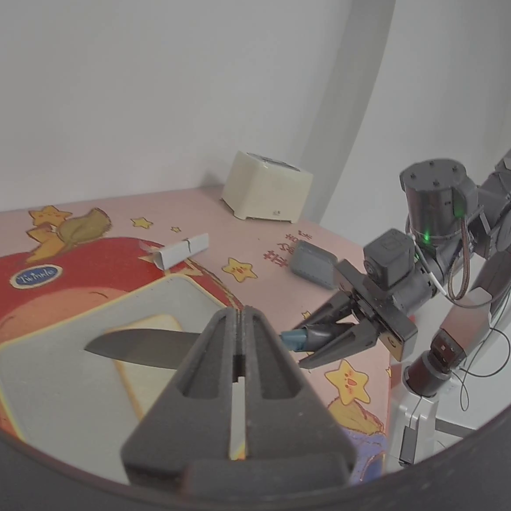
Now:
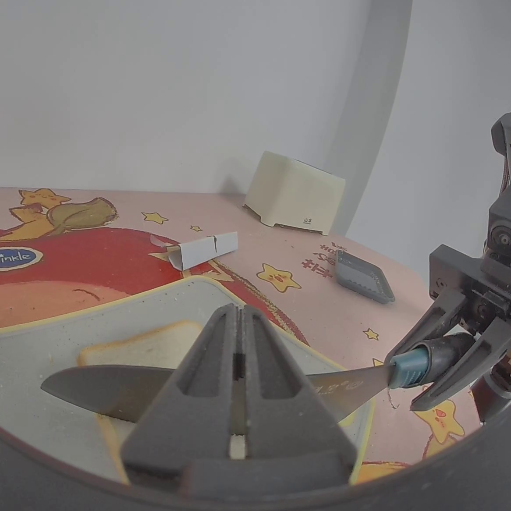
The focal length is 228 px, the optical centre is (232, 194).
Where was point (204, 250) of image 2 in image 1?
[179, 252]
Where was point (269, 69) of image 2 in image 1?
[243, 69]
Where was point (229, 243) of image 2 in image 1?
[201, 243]
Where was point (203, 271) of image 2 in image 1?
[179, 268]
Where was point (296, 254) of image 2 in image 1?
[260, 246]
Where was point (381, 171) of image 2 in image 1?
[357, 155]
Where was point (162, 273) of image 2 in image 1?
[149, 273]
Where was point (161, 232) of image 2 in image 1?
[147, 237]
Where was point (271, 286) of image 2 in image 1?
[233, 277]
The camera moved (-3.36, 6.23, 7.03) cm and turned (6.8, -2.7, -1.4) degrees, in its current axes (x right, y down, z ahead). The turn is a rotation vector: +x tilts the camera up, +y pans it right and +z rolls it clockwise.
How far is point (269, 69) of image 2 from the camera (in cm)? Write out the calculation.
Same point in image 1: (243, 69)
Lens distortion: too large to triangulate
Estimated depth ≈ 60.7 cm
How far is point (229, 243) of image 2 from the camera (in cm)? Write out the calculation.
Same point in image 1: (201, 243)
Lens distortion: small
Without the rotation = (201, 243) rotated by (-6.8, 2.7, 1.4) degrees = (209, 271)
Disparity in y = 271 − 243 = 28 px
Pixels from centre = 271 − 194 = 77 px
Depth = (focal length × move down − pixels from centre × move ahead) ÷ disparity = (228 × 6.23 − 77 × 7.03) ÷ 28 = (1420.44 − 541.31) ÷ 28 = 879.13 ÷ 28 = 31.4 cm
